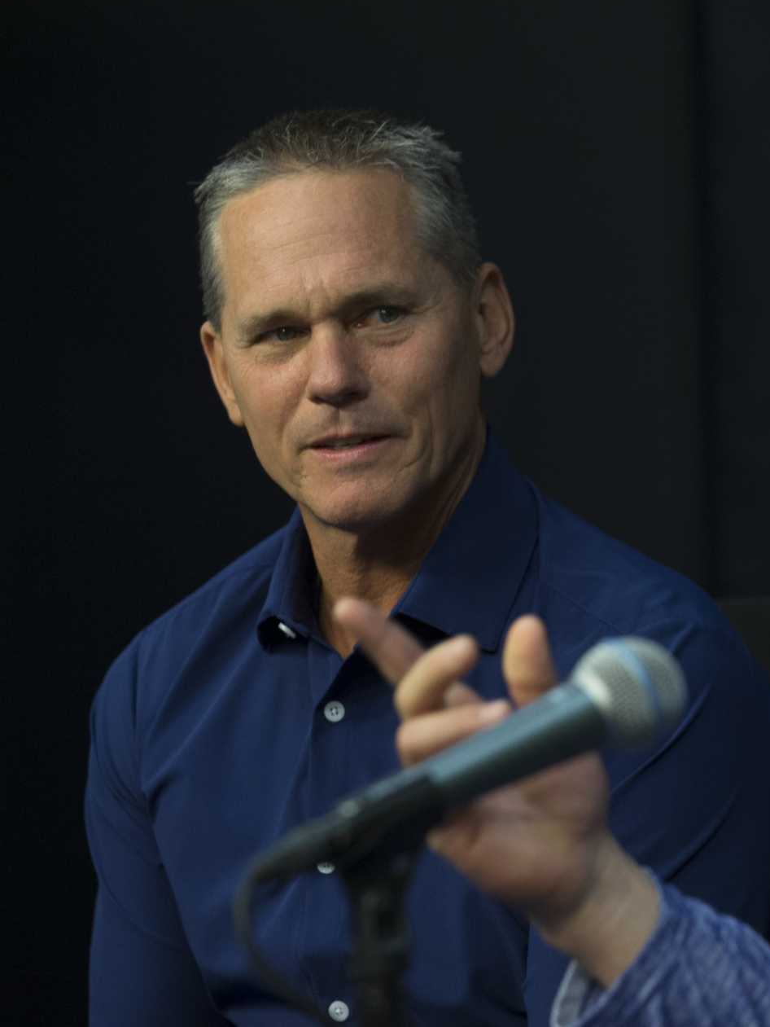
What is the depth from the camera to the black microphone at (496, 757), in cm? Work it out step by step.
Opposite edges: (247, 871), (682, 669)
Real size parallel to the image plane ≈ 22.4 cm
Apparent size = sqrt((682 - 247)^2 + (871 - 669)^2) = 480 px
Focal length ≈ 5820 px
Distance from the camera = focal length * real size / apparent size = 5820 * 22.4 / 480 = 271.6 cm
